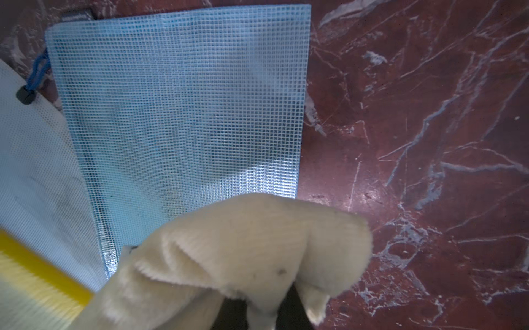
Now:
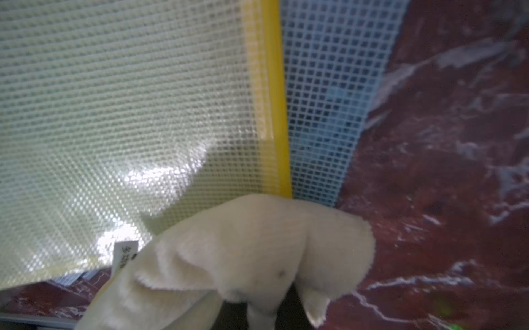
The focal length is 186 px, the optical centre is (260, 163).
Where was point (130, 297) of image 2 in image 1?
moved
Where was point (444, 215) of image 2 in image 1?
[350, 312]
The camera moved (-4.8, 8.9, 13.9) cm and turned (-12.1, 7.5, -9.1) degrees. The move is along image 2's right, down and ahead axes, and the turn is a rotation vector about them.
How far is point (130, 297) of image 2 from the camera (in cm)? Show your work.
Match in image 1: it moved, so can't triangulate
Estimated depth ≈ 8.5 cm
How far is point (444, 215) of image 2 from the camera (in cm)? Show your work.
Match in image 1: (350, 312)
Lens distortion: small, but non-square pixels can throw off triangulation
Estimated depth ≈ 9.6 cm
